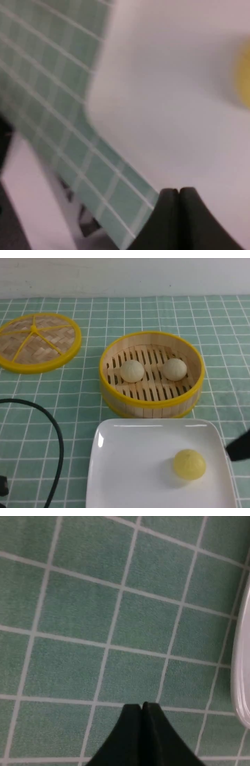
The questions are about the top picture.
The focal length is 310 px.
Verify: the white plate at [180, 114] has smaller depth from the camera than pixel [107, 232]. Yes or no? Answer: Yes.
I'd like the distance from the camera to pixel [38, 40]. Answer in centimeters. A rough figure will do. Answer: Roughly 50 cm.
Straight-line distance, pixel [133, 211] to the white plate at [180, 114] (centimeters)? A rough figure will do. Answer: Roughly 12 cm.
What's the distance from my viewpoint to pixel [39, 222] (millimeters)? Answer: Roughly 484 mm.
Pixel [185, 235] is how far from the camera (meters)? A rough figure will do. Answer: Roughly 0.09 m.
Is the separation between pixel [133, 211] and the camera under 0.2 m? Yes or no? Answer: No.
